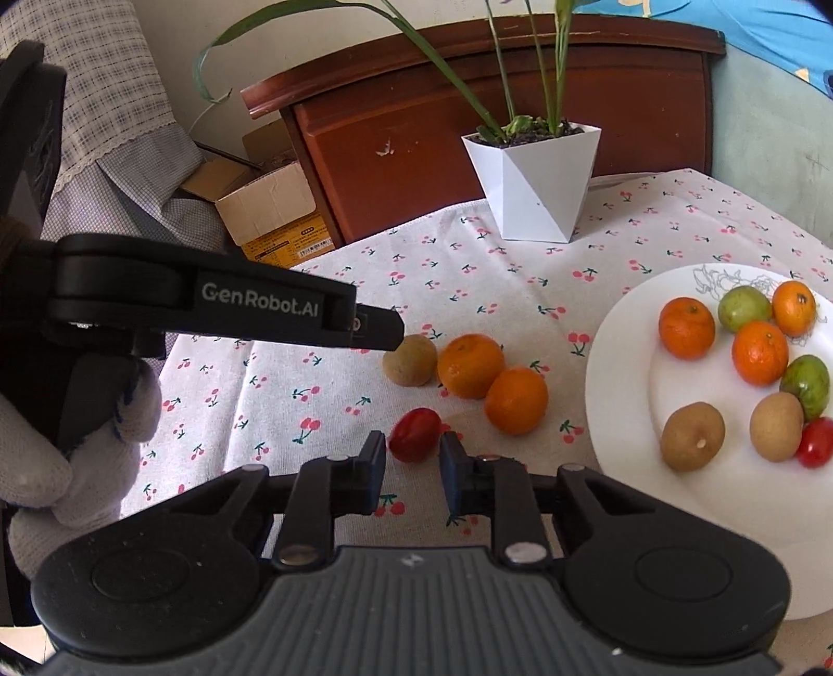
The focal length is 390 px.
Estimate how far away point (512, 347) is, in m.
0.208
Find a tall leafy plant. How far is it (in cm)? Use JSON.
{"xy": [521, 125], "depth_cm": 24.4}
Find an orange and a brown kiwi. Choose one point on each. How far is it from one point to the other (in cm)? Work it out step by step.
Orange: pixel (519, 398), depth ≈ 15.5 cm
Brown kiwi: pixel (695, 428), depth ≈ 11.3 cm
Gap in the image plane ≈ 6.1 cm
Depth gap = 15.5 − 11.3 = 4.2 cm
Straight-line distance = √(gap in the image plane² + depth gap²) = √(6.1² + 4.2²) = 7.4 cm
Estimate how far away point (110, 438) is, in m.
0.094
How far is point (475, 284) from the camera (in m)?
0.266
